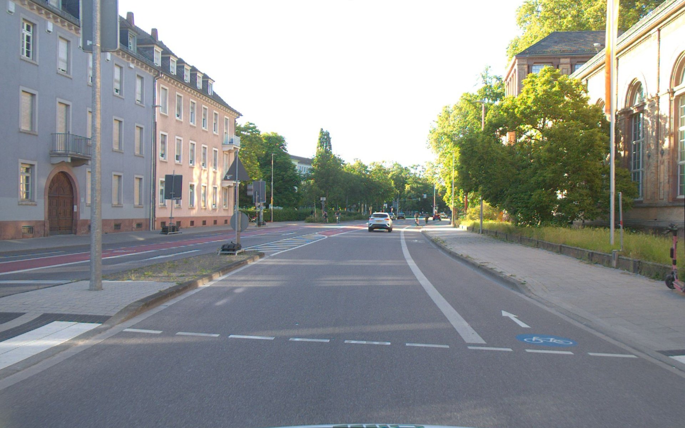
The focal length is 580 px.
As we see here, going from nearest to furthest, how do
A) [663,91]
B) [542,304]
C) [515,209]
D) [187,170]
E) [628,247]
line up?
[542,304] < [628,247] < [663,91] < [515,209] < [187,170]

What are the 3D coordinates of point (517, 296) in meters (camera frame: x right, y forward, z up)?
(3.34, 11.39, -1.63)

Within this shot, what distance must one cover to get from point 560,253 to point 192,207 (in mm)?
36028

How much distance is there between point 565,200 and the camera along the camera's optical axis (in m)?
25.9

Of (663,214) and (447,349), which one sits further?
(663,214)

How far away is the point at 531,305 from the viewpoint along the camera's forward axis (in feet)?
33.6

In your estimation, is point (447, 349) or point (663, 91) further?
point (663, 91)

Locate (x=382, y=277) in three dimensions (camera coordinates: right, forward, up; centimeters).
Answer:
(83, 1377, -153)

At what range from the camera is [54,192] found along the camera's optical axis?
31.2m

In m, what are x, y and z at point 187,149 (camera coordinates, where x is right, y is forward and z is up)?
(-13.57, 48.67, 4.87)

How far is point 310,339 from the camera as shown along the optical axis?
6889 millimetres

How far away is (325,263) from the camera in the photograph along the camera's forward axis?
17.1 m

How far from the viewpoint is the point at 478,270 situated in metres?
17.1

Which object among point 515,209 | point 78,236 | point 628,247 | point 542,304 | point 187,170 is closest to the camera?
point 542,304

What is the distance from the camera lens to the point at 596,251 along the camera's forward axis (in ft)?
56.5

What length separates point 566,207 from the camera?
25.8 metres

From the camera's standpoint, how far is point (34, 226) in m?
29.1

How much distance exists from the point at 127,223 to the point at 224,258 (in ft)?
82.8

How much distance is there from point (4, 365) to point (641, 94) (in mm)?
30601

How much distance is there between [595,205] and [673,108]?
5042 mm

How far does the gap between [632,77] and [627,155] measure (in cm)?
373

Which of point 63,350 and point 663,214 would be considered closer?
point 63,350

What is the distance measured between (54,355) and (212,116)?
50482 mm
